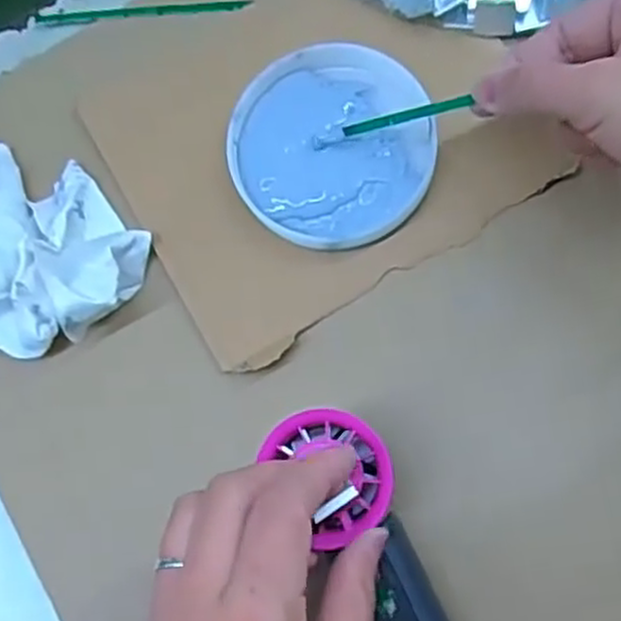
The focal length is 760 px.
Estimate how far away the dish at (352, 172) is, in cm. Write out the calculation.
Edges: (226, 147), (438, 147)
Real size ≈ 10.6 cm
Size in the image = 438 - 226 = 212 px
Depth = focal length · real size / size in the image = 760 · 10.6 / 212 = 38.0 cm
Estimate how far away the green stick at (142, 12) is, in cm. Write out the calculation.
Edges: (35, 21), (252, 3)
Real size ≈ 11.8 cm
Size in the image = √((252 - 35)² + (21 - 3)²) = 218 px
Depth = focal length · real size / size in the image = 760 · 11.8 / 218 = 41.1 cm
